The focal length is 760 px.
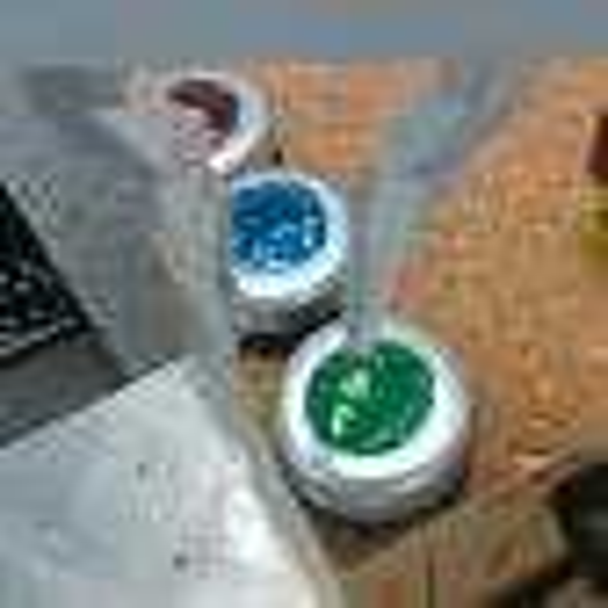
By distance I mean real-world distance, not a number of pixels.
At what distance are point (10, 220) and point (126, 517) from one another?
112.9 cm

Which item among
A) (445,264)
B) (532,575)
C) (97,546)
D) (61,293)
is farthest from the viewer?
(61,293)

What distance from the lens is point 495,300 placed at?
0.31 metres

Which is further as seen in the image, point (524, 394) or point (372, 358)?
point (524, 394)

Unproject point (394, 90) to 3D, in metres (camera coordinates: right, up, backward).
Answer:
(0.041, 0.108, -0.382)

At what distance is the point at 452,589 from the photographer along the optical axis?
376 mm

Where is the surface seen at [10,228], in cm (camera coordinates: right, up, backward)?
(-65.8, 17.0, -168.0)

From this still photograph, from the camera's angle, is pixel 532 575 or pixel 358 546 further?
pixel 532 575

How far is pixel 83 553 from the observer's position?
721 millimetres

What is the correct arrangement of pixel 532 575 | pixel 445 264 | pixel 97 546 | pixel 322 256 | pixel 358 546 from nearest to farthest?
pixel 358 546 → pixel 322 256 → pixel 445 264 → pixel 532 575 → pixel 97 546

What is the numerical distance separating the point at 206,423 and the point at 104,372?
3.437ft

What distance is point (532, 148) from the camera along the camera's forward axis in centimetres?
35.0

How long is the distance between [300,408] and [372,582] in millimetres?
81

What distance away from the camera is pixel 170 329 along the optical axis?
155.9 centimetres

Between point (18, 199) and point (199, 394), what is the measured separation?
0.58 m

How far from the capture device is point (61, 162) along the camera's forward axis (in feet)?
3.89

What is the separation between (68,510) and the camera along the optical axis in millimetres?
746

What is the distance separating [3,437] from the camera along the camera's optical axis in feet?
5.57

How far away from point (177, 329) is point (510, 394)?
133.2 cm

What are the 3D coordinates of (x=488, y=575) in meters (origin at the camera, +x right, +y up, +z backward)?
(0.090, -0.139, -0.393)

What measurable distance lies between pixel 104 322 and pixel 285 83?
3.768 feet

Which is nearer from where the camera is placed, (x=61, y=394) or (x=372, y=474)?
(x=372, y=474)

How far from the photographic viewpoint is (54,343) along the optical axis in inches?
69.34
